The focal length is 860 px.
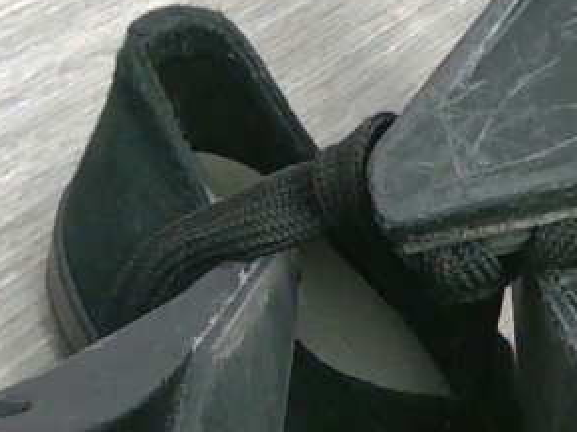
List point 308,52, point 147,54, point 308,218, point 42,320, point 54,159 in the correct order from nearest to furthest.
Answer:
1. point 308,218
2. point 147,54
3. point 42,320
4. point 54,159
5. point 308,52

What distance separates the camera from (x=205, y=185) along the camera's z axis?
0.153 meters

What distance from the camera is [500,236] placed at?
11.2cm

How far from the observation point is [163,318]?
10.8 centimetres

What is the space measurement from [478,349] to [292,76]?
0.136 metres

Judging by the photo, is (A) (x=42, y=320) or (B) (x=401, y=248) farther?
(A) (x=42, y=320)

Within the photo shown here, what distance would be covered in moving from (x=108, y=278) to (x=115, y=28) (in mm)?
107

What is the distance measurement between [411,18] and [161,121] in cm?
15.3

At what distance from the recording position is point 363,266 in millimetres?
131

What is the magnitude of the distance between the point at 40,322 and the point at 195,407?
0.421ft

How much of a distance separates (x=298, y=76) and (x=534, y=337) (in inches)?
6.13

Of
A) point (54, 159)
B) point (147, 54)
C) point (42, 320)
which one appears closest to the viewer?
point (147, 54)

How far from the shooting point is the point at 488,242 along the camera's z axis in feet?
0.368

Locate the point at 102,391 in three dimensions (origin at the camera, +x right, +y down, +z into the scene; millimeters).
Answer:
(-17, 16, 85)

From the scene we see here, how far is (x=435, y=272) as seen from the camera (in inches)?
4.55

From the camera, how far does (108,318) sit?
0.519ft

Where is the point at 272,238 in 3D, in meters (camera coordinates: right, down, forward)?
(-0.002, 0.003, 0.127)

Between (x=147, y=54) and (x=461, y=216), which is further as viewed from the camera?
(x=147, y=54)

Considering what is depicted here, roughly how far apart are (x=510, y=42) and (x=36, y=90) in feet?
0.510

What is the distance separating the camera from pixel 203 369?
3.59 inches

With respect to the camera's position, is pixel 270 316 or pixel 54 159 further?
pixel 54 159

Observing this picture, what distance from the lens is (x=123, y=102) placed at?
0.521ft

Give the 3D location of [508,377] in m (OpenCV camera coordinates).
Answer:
(0.038, 0.028, 0.144)
